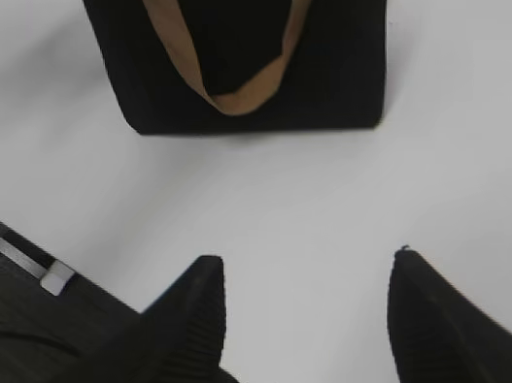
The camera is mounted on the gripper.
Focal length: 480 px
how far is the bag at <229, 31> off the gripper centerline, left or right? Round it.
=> Left 6 centimeters.
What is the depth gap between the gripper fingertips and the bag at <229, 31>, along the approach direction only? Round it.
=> About 29 centimeters.
